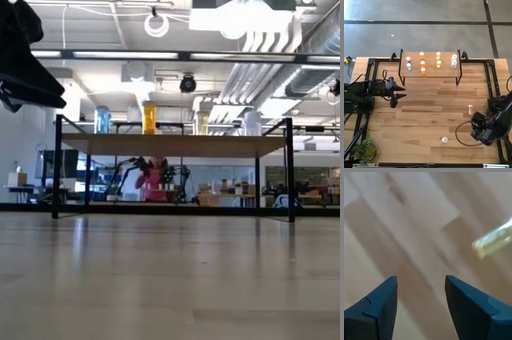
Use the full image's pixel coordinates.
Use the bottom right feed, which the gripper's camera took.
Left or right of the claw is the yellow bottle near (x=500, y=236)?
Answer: I'd say right.
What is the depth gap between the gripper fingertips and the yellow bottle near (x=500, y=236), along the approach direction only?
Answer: Approx. 4.5 inches.
